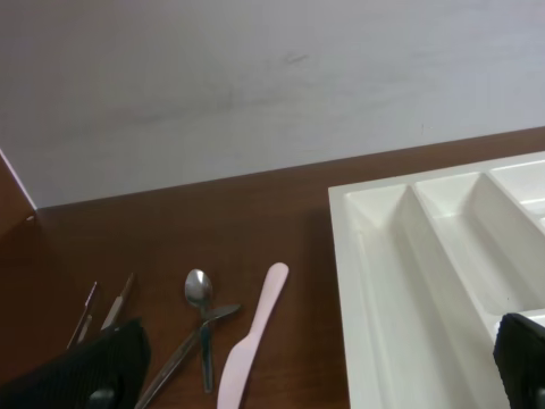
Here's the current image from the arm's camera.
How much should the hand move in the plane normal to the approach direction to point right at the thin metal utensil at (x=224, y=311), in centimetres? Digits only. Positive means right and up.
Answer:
(-9.6, -17.3)
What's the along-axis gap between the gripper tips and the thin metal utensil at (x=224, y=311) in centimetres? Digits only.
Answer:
20.0
